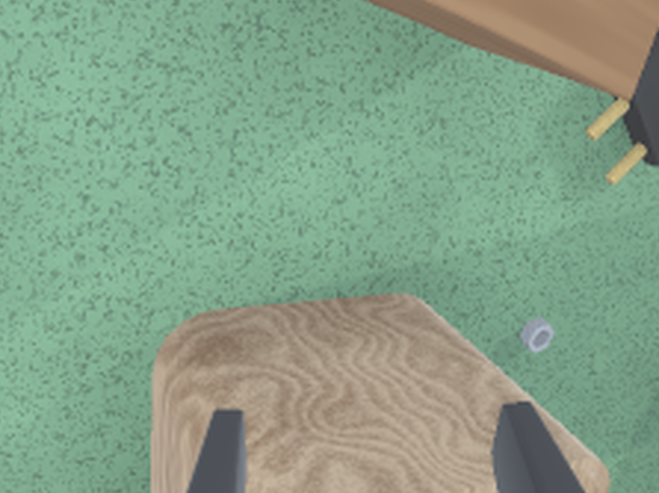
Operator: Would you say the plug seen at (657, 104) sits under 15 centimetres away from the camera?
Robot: no
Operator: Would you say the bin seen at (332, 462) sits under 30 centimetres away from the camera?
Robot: yes
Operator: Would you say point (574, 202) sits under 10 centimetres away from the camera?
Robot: no
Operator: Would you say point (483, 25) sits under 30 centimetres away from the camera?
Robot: yes
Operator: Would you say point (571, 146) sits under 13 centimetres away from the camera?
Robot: no
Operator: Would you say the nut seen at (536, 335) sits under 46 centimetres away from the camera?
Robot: yes
